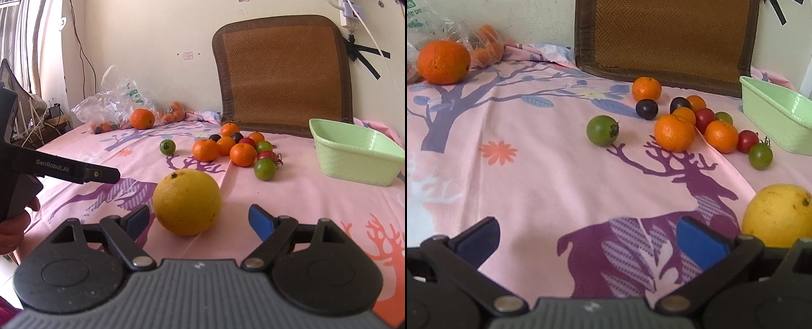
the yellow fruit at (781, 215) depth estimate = 0.159 metres.
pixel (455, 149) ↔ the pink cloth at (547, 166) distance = 0.083 metres.
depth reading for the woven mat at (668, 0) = 0.452 metres.
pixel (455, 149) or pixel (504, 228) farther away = Pixel (455, 149).
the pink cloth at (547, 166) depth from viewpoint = 0.221 metres.
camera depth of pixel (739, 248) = 0.090 metres.
